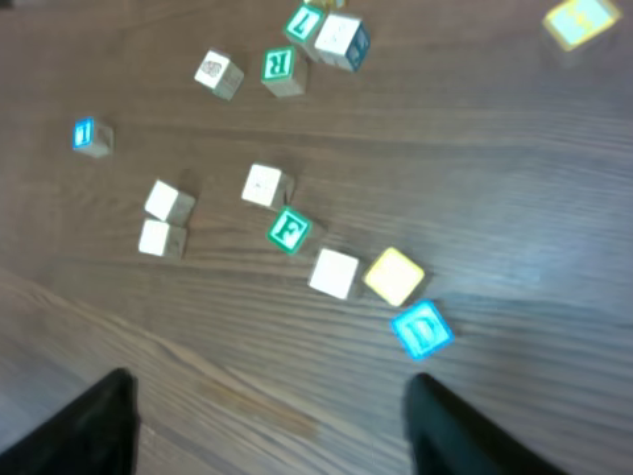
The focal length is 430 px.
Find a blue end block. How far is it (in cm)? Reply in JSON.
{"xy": [422, 330], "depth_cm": 27.7}
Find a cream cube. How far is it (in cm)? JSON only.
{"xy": [220, 74], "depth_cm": 39.8}
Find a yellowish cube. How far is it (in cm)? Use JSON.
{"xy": [393, 277], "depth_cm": 29.0}
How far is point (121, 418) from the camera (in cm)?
8.5
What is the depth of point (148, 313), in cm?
42.3
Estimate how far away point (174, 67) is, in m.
0.47
